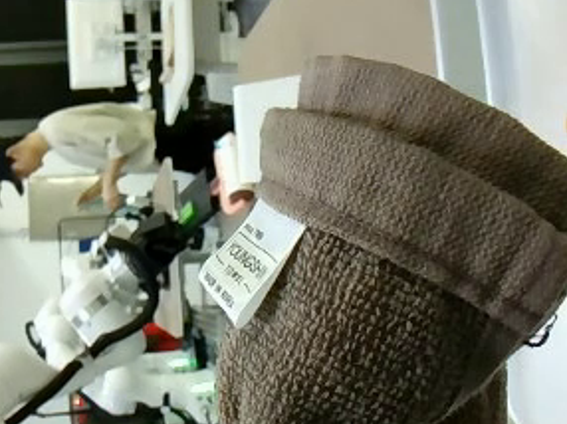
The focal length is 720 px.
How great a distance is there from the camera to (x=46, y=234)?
5654 millimetres

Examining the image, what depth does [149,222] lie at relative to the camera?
4.157 ft

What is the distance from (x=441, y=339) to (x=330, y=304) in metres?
0.018

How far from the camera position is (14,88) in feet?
18.673

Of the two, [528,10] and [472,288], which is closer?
[472,288]

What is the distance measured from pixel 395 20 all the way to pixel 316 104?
48.1 centimetres

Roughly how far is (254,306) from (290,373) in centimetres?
1.3

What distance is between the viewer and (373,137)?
0.110 metres

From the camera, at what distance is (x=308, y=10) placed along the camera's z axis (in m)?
0.802

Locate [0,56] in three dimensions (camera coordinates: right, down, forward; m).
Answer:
(-2.349, -1.334, 5.679)

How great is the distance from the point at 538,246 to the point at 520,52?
1.070 ft

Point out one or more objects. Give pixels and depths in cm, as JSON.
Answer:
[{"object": "brown cloth", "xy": [399, 284], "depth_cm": 10.7}]

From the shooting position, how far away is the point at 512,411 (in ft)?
1.366

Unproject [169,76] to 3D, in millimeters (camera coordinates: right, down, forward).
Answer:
(-326, -395, 2058)

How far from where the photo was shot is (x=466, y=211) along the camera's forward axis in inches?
4.15

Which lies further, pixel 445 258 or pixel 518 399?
pixel 518 399

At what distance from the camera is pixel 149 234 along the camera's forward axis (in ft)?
4.110

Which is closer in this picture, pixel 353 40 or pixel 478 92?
pixel 478 92
